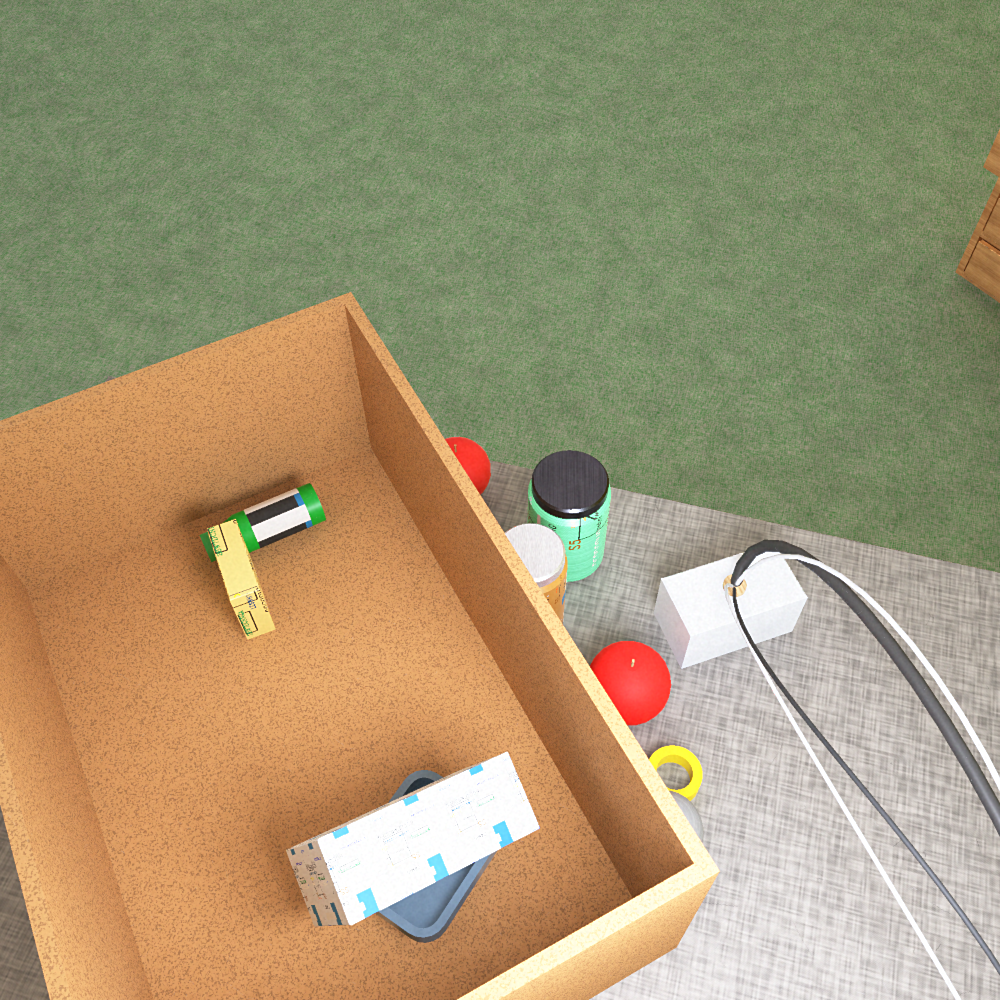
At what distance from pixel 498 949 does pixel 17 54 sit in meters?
2.807

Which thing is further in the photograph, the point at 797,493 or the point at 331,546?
the point at 797,493

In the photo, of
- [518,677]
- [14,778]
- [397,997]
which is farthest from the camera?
[518,677]

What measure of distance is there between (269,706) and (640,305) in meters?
1.485

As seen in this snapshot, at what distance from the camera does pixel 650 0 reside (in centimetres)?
290.7

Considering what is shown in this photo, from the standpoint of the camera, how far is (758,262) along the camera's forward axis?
2298 mm

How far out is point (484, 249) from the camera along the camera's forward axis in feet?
7.657

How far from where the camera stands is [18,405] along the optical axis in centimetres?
208.9

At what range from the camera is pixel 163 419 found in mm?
967

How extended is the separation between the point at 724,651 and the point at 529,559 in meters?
0.228

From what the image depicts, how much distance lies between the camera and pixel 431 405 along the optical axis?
2.075 metres

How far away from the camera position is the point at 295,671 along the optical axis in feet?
3.258

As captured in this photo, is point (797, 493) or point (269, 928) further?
point (797, 493)

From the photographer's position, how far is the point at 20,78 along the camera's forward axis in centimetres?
273.2

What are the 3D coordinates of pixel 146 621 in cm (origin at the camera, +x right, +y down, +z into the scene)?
(-34.7, 11.9, 102.6)

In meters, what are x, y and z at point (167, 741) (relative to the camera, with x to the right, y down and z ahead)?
(-0.304, 0.221, 0.954)

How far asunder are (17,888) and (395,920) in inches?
12.85
